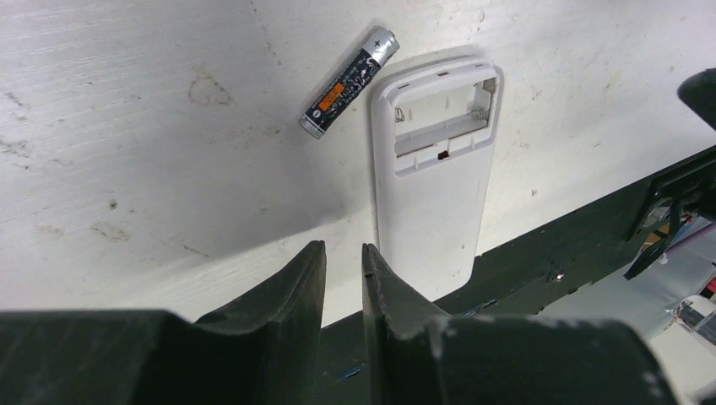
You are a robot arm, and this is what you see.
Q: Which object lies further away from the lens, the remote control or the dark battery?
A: The remote control
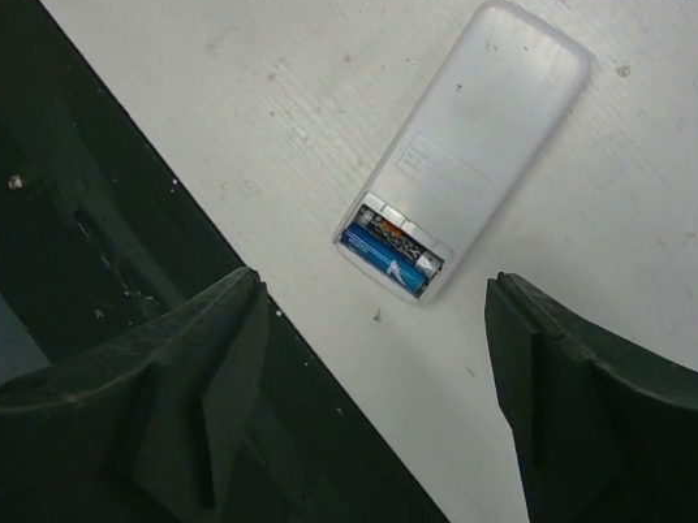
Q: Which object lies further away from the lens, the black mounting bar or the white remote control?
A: The black mounting bar
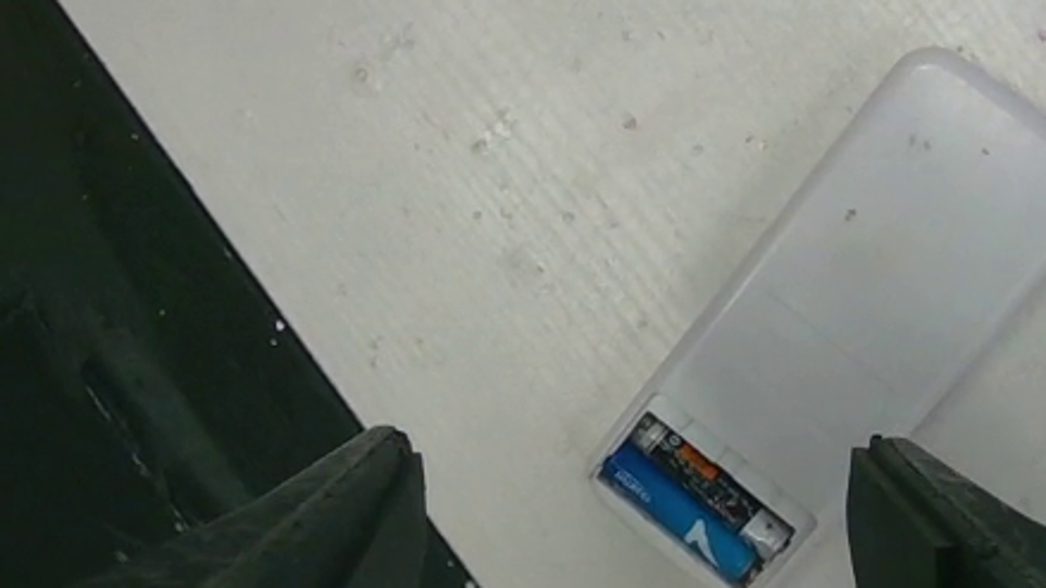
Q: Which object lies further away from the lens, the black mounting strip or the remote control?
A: The black mounting strip
